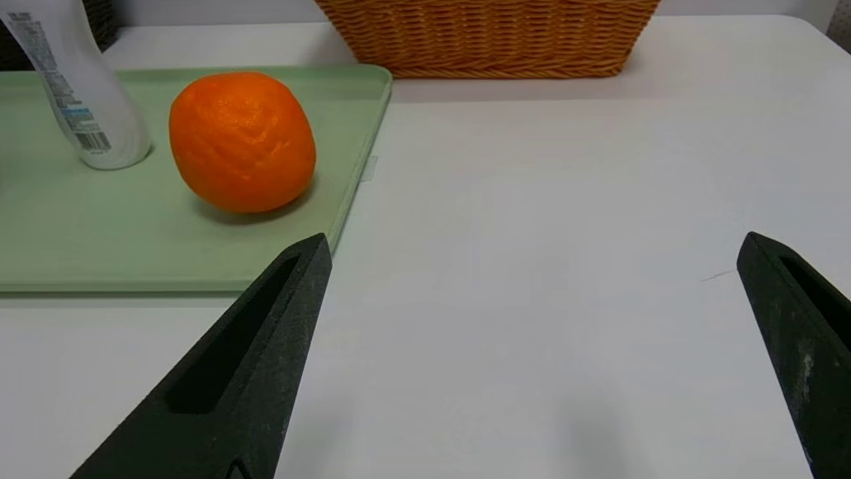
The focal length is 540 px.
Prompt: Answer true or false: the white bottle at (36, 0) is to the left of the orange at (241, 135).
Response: true

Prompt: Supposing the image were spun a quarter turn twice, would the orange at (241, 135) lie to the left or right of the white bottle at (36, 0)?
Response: left

